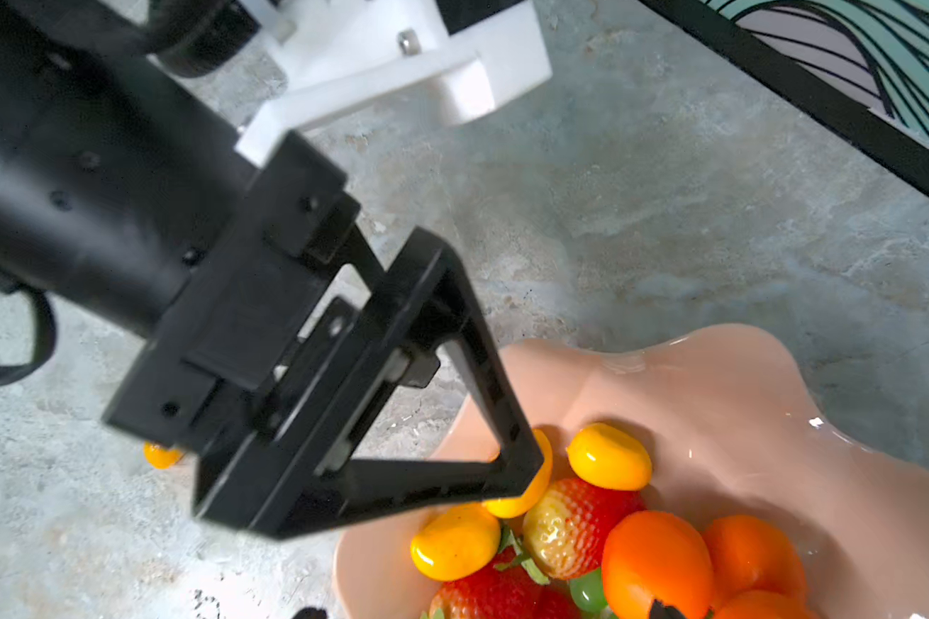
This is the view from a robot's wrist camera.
Camera-to-little yellow fruit at (608, 459) range? (Unit: inches) Answer in JSON. -> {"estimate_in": 7.9}
Determine the length of the little yellow fruit at (608, 459). (Unit: inches) Answer in JSON. -> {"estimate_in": 1.4}
How far off is the small yellow-orange oval fruit at (457, 542) from whoever took this picture? (Unit: inches) Answer in JSON. -> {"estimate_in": 7.7}
Let me check the distance from the small yellow-orange oval fruit at (457, 542) to the little yellow fruit at (608, 459). (Unit: inches) Answer in JSON. -> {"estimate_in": 2.8}
